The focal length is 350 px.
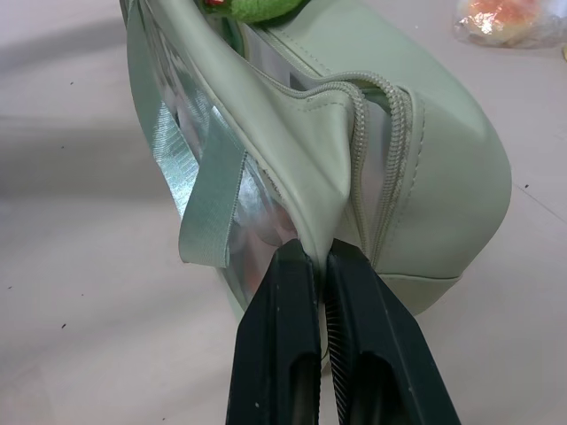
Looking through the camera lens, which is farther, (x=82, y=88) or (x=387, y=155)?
(x=82, y=88)

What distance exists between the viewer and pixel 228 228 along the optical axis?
14.1 centimetres

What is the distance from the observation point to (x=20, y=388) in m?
0.199

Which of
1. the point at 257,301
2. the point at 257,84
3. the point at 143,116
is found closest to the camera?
the point at 257,301

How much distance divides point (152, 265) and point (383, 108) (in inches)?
7.78

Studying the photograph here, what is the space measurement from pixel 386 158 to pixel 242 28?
0.099 metres

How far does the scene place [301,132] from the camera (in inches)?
3.76

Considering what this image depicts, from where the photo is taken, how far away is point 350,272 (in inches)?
2.94

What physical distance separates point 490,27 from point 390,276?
43.3 centimetres

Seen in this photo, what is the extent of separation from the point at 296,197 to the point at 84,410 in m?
0.192

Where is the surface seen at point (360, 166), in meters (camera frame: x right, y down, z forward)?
(0.022, -0.012, 0.095)

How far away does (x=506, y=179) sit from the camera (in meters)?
0.111

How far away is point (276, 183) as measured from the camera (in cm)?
8.6

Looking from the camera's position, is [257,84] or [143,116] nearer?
[257,84]

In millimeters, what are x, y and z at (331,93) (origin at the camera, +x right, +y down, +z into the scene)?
(15, -33, 97)

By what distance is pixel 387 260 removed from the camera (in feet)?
0.368

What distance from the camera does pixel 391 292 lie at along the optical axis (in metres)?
0.071

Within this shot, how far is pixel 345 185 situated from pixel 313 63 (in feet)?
0.188

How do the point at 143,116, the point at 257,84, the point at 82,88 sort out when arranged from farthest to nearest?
the point at 82,88, the point at 143,116, the point at 257,84

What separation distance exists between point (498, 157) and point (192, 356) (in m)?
0.185

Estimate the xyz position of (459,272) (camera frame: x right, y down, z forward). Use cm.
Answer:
(6.4, 2.1, 12.3)

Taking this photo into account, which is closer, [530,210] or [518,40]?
[530,210]

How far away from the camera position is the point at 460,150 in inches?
3.92
